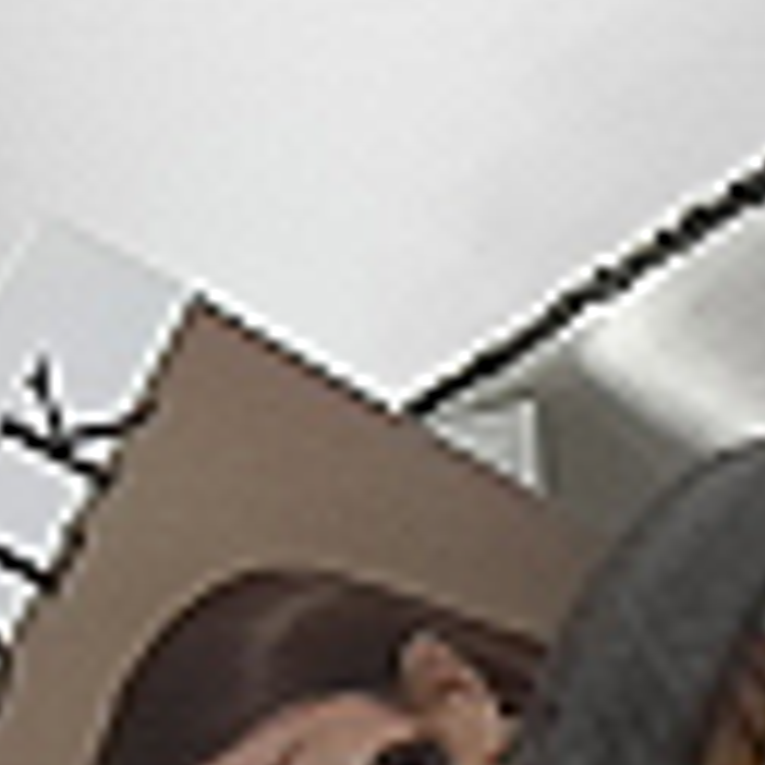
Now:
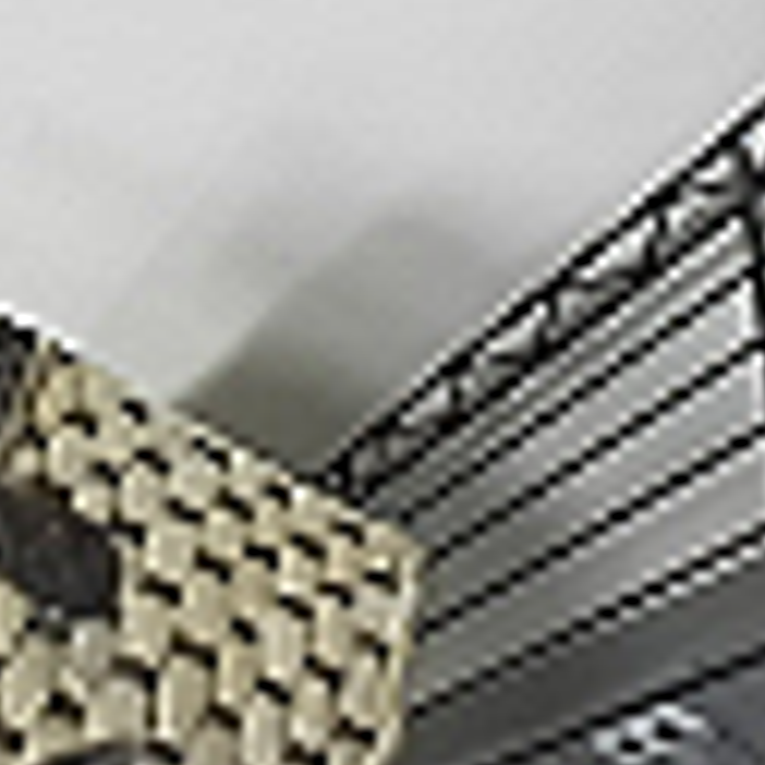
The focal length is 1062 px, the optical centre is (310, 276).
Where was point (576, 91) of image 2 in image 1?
out of view
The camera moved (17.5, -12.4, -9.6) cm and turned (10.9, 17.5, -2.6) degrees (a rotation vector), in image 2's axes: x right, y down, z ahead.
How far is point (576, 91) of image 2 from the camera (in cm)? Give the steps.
Match in image 1: out of view, so can't triangulate
Depth: about 41.3 cm
